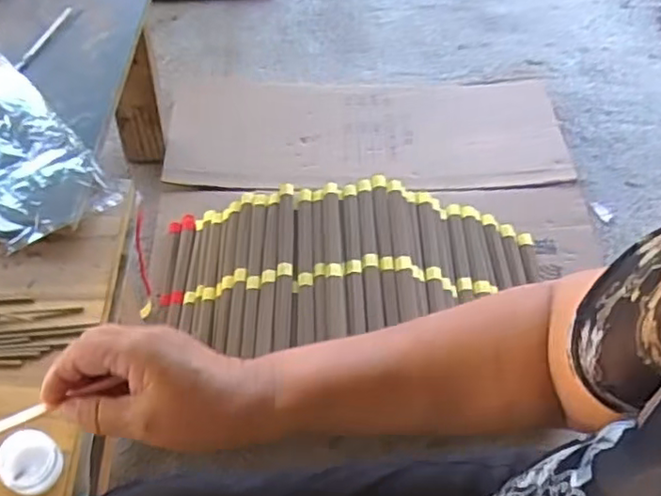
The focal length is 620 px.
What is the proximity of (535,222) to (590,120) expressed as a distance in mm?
337

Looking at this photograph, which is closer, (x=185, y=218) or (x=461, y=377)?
(x=461, y=377)

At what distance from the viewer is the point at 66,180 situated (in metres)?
0.500

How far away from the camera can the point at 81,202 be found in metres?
0.494

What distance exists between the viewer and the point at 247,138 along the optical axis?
3.861 feet

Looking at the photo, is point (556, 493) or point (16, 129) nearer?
point (556, 493)

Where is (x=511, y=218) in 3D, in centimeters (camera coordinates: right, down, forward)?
(29.5, -4.3, 109.0)

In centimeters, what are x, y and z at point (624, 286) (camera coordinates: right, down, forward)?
(12.4, 1.8, 28.4)

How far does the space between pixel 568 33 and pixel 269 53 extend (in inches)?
25.57

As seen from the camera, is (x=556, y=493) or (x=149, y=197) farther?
(x=149, y=197)

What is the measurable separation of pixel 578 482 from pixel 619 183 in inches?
41.67

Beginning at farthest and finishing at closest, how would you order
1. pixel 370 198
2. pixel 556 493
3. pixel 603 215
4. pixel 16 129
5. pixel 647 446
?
pixel 603 215 → pixel 370 198 → pixel 16 129 → pixel 556 493 → pixel 647 446

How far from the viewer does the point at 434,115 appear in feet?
4.107

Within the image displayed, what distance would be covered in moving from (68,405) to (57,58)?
1.365 feet

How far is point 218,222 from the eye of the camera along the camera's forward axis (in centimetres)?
96.4

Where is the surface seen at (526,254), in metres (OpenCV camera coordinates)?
(0.307, 0.016, 1.047)

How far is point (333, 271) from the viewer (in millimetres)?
826

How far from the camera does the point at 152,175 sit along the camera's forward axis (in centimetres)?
116.3

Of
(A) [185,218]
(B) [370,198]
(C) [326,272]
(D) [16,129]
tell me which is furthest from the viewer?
(A) [185,218]

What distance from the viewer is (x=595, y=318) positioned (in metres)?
0.288

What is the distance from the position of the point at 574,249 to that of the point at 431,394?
801mm

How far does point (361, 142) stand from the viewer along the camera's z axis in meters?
1.213

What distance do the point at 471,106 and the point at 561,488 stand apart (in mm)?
1112
